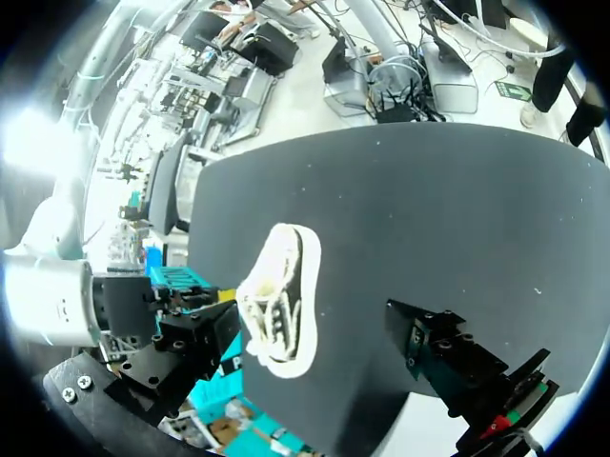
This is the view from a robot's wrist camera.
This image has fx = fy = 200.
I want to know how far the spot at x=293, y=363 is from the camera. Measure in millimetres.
268mm
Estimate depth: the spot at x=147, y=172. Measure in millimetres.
2484mm
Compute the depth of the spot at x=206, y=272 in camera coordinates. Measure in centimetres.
55.2cm
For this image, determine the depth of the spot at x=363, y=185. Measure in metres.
0.274m
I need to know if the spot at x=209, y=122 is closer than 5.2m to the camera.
yes
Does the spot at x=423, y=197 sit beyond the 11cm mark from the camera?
yes
